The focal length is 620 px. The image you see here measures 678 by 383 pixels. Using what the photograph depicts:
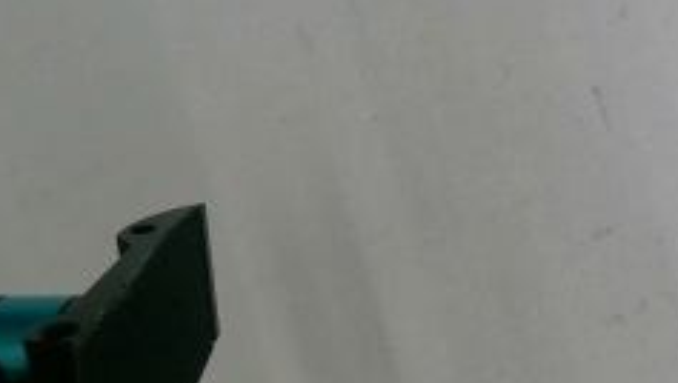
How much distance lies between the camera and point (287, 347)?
183 millimetres

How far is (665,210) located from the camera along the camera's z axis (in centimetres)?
19.3

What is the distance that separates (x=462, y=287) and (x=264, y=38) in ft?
0.313

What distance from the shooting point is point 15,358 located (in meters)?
0.075

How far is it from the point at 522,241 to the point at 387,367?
56mm

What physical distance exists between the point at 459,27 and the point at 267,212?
0.082 m

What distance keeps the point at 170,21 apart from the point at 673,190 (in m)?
0.165

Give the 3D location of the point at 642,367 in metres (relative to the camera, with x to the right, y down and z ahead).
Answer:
(0.096, 0.056, 0.189)

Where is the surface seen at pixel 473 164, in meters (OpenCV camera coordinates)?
(0.042, -0.008, 0.190)

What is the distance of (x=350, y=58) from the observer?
189 mm

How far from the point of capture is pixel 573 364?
0.188 m

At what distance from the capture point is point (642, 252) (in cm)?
19.1

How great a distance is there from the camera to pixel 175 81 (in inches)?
7.32

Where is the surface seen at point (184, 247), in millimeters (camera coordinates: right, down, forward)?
(-23, 9, 97)

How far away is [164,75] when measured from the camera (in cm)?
18.6

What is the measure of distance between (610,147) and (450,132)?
53mm

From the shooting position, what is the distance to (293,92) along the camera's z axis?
188 millimetres

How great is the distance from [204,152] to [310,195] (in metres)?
0.033
